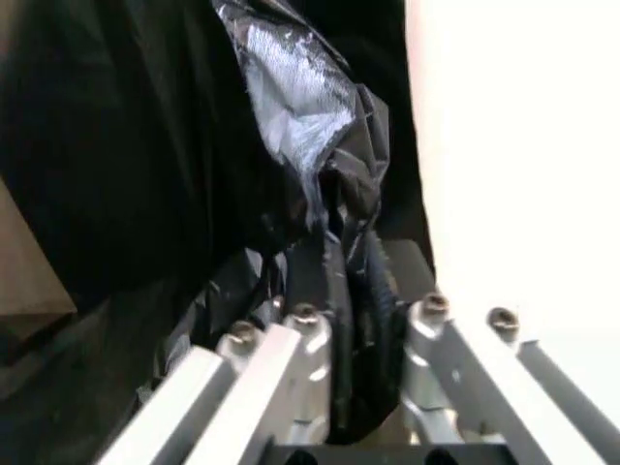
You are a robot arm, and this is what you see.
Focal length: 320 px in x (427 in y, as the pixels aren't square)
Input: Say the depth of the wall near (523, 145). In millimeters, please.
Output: Roughly 217 mm from the viewpoint.
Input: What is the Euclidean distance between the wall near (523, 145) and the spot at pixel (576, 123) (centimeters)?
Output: Somewhere around 3 cm.
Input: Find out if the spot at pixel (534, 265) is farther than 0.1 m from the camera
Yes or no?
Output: Yes.
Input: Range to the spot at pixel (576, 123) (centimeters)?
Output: Approximately 21 cm.
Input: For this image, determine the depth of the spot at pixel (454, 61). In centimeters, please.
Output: Looks like 21 cm.
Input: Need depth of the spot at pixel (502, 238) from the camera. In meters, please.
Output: Around 0.24 m.
